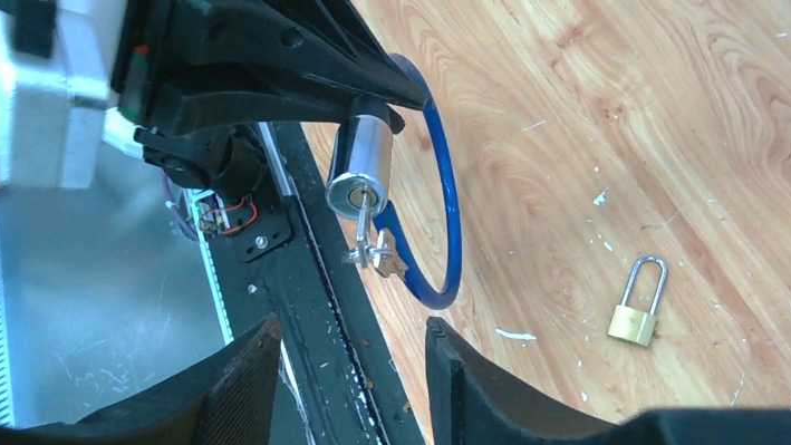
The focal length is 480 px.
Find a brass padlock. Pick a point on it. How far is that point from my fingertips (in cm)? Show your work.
Where the fingertips would meet: pixel (354, 328), depth ≈ 14.9 cm
Brass padlock: pixel (633, 322), depth ≈ 37.0 cm
Forward = object depth − fingertip depth = 37.0 − 14.9 = 22.1 cm
Right of the fingertips ≈ 20.7 cm
Down from the fingertips ≈ 2.5 cm
Distance = √(forward² + right² + down²) = √(22.1² + 20.7² + 2.5²) = 30.4 cm
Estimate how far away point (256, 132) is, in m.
0.566
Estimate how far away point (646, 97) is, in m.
0.416
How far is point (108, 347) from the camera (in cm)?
57.8
